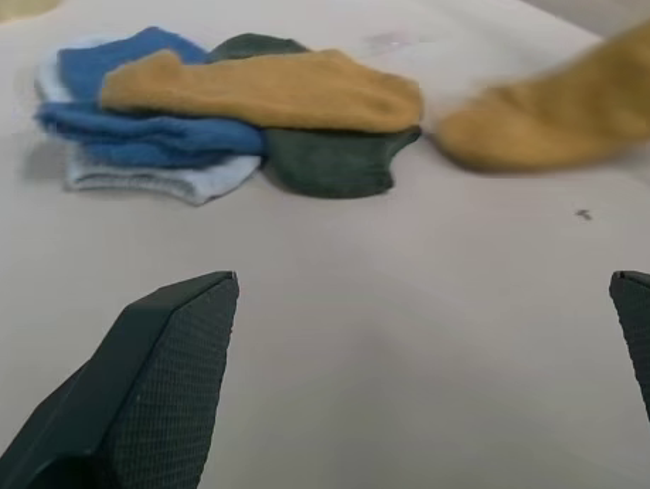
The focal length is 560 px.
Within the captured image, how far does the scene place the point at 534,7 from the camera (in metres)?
0.495

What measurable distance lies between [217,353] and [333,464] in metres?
0.080

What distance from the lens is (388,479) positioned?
0.154 meters

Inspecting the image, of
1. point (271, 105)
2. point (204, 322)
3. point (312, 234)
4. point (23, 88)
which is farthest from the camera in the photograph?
point (23, 88)

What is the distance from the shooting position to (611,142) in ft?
0.888

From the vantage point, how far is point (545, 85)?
28.8 cm

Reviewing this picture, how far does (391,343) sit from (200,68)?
0.620ft

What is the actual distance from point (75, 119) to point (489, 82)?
25.1 cm

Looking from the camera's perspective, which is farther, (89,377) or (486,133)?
(486,133)

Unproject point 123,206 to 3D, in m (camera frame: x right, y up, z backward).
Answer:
(-0.090, 0.017, -0.261)

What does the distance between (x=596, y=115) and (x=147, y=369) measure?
0.268 meters

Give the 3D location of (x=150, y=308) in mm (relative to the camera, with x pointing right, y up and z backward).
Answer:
(-24, -9, -80)

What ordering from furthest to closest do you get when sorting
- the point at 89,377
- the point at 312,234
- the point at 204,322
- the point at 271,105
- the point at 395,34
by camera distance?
the point at 395,34 → the point at 271,105 → the point at 312,234 → the point at 204,322 → the point at 89,377

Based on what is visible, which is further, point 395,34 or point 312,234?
point 395,34

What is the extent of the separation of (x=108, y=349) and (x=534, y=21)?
1.603ft

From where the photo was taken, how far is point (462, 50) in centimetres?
40.8

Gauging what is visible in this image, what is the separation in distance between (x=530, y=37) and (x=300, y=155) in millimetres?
268

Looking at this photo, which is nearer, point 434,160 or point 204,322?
point 204,322

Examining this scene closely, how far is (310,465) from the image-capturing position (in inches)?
6.22

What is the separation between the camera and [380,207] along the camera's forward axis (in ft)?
0.848

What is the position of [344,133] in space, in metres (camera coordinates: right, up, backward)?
(0.011, 0.058, -0.293)

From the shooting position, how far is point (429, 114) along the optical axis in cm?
33.2

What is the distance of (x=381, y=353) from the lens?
0.623 feet
